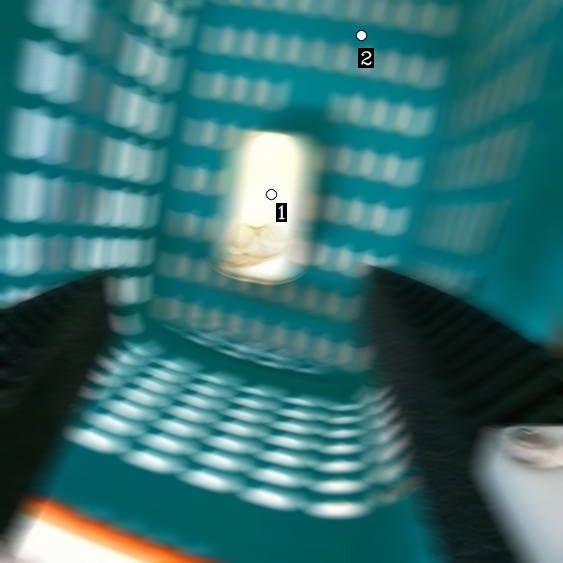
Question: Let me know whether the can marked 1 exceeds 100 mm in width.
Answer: no

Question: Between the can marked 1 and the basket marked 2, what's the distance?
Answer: roughly 142 mm

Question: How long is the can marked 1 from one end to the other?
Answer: roughly 104 mm

